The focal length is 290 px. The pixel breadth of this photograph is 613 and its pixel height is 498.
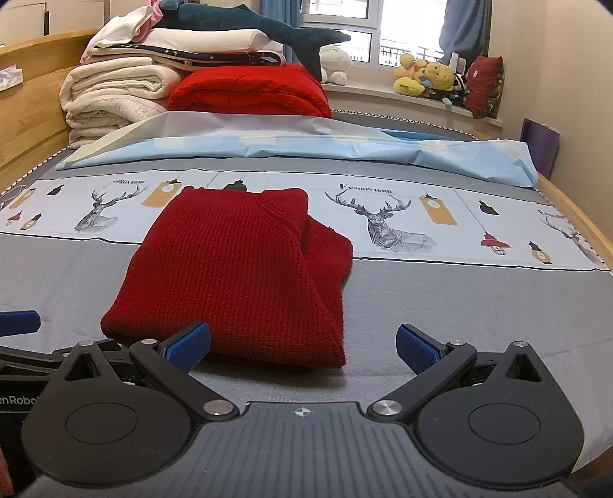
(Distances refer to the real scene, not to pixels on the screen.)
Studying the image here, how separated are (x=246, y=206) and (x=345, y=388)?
259mm

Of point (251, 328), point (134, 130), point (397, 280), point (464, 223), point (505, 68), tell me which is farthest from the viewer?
point (505, 68)

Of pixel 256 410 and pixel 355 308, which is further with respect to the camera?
pixel 355 308

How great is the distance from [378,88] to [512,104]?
0.751 metres

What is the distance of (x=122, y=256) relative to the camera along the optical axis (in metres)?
0.417

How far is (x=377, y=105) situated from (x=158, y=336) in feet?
4.595

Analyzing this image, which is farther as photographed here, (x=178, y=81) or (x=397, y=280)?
(x=178, y=81)

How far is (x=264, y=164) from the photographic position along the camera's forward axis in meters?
0.722

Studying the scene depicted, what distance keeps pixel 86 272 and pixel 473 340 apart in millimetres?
594

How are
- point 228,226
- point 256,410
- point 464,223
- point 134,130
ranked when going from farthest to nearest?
point 134,130 > point 464,223 > point 228,226 > point 256,410

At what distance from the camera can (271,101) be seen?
0.822m

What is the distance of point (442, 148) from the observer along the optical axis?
830 mm

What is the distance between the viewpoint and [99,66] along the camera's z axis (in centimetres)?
72.8

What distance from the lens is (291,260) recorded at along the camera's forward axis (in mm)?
297

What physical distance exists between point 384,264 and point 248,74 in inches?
29.96

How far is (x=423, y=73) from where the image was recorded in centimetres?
119.3

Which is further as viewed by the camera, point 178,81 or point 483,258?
point 178,81

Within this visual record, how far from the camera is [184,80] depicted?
818 millimetres

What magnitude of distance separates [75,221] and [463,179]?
40.44 inches

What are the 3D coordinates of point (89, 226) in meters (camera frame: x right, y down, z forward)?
(-0.453, -0.067, 0.483)

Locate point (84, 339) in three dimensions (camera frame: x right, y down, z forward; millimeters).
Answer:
(-286, 107, 285)

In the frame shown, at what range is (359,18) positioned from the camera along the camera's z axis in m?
1.589

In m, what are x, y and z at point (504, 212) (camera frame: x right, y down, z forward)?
(0.512, -0.116, 0.596)
